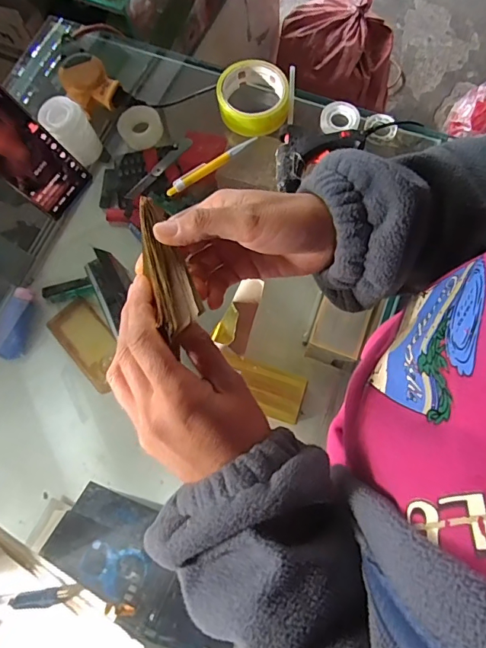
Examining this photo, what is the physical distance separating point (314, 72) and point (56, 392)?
102.1 centimetres

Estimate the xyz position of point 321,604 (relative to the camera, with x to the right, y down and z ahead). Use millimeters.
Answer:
(40, 140, 246)

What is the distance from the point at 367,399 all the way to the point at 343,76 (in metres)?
1.108

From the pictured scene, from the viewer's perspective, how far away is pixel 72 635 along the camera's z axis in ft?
1.511

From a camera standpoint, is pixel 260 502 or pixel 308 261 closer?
pixel 260 502

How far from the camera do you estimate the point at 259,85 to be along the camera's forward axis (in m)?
0.584

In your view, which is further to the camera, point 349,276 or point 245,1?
point 245,1

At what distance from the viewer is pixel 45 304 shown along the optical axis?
2.489 ft

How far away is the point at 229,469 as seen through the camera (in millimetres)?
268

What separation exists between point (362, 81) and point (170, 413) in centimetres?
113.9

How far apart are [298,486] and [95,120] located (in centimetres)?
54.4

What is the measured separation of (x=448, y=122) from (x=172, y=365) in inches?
57.41

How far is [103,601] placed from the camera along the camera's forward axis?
46.7cm

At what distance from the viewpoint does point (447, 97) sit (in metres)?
1.438

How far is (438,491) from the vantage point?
0.203m

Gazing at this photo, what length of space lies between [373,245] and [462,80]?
1.573m

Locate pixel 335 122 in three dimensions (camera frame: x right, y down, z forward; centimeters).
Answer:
(12.0, -26.2, 56.1)

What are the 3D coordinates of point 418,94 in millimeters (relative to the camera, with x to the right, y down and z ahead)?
(611, -800, 1483)

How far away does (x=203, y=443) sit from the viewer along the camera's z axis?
0.891 feet

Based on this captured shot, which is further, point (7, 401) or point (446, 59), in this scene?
point (446, 59)

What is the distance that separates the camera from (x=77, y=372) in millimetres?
756

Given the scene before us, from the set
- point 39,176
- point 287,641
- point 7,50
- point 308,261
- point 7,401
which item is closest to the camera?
point 287,641

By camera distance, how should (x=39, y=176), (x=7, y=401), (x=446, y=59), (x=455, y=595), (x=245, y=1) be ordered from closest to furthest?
(x=455, y=595) < (x=39, y=176) < (x=7, y=401) < (x=245, y=1) < (x=446, y=59)
